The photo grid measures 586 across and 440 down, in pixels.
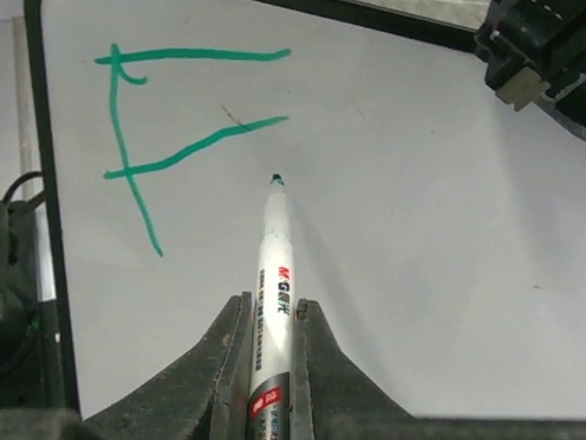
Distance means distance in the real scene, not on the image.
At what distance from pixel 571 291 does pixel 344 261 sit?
74 mm

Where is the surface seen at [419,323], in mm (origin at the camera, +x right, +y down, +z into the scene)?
(45, 37, 215)

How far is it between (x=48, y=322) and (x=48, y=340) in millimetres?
14

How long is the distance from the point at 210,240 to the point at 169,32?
74mm

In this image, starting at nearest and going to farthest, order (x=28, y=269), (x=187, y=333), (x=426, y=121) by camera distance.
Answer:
(x=426, y=121) < (x=187, y=333) < (x=28, y=269)

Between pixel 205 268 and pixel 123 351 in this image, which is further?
pixel 123 351

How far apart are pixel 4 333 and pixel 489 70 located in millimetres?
321

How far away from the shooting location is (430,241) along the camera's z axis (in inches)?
7.71

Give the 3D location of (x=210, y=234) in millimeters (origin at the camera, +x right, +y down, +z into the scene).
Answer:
(-30, 5, 219)

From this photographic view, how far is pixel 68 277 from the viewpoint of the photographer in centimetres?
25.1

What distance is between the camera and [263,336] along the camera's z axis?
12.4 centimetres

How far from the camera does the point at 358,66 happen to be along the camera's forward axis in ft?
0.567

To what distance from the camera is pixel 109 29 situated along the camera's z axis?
18.7 cm

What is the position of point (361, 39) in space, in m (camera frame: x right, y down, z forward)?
(0.019, -0.050, 0.169)

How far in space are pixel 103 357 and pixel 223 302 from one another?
0.248 ft

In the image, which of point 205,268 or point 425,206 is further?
point 205,268

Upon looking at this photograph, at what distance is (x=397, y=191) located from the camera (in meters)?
0.190

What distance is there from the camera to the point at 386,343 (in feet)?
0.733

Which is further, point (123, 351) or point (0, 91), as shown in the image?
point (0, 91)

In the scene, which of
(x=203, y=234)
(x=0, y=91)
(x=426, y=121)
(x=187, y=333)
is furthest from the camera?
(x=0, y=91)

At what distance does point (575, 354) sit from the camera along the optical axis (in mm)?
203

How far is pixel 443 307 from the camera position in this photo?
8.19 inches

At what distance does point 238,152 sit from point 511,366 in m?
0.122
